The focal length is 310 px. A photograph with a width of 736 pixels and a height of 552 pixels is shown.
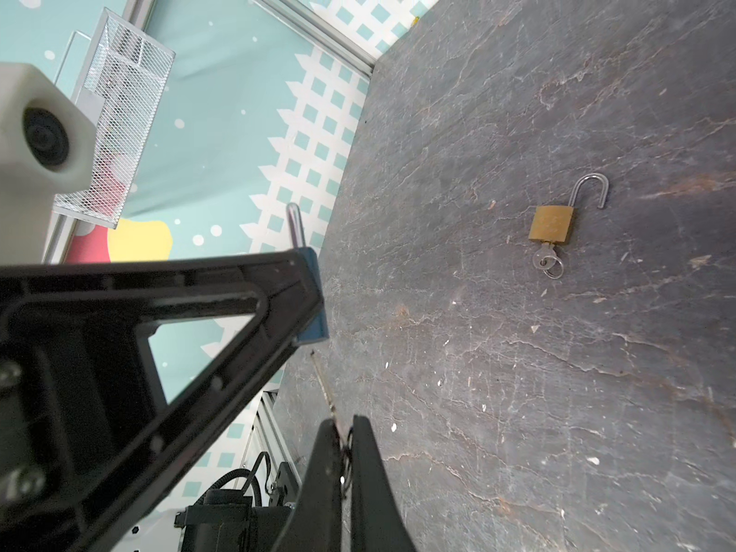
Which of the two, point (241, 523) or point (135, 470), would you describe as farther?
point (241, 523)

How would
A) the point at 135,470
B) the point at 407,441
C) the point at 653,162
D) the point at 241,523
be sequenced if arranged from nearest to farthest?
the point at 135,470 < the point at 653,162 < the point at 407,441 < the point at 241,523

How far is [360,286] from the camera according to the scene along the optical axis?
0.448 meters

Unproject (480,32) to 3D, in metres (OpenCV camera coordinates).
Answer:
(0.133, -0.272, 0.368)

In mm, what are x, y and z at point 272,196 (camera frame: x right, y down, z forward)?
(-207, -159, 641)

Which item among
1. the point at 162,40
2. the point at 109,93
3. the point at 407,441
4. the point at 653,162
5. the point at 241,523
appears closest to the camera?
the point at 653,162

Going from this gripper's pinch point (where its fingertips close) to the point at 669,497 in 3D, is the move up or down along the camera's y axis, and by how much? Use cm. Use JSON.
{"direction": "down", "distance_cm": 5.0}

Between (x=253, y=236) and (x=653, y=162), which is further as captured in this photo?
(x=253, y=236)

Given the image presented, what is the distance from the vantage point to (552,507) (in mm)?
195

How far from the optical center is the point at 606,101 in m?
0.228

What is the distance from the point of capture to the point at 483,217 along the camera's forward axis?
11.59 inches

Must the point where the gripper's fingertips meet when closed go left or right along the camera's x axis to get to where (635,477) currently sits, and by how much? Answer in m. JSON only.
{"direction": "right", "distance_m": 0.142}

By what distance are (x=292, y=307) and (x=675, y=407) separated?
0.646 feet

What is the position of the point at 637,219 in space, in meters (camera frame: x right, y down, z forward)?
(0.160, -0.032, 0.196)

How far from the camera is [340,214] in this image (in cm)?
58.1

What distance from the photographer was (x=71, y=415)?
66mm

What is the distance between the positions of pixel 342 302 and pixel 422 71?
351mm

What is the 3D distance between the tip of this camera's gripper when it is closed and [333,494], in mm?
30

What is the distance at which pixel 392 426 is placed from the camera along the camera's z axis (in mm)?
321

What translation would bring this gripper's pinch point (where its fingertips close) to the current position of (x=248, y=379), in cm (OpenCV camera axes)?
(-2.1, -2.4, -2.3)

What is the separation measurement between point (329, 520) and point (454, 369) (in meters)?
0.234

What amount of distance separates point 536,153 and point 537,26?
0.437 ft

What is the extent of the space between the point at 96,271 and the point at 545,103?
32.4 centimetres

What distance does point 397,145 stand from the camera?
467 millimetres

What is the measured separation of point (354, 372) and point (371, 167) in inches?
12.47

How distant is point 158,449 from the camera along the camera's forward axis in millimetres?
63

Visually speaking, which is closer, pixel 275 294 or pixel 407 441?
pixel 275 294
